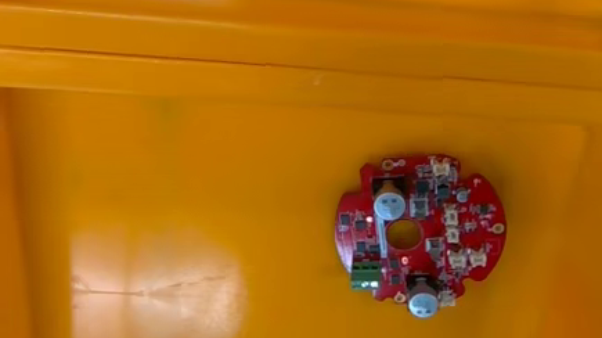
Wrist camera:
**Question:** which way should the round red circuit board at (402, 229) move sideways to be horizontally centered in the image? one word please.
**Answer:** Left

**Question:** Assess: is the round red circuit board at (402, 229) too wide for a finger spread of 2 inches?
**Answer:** Yes

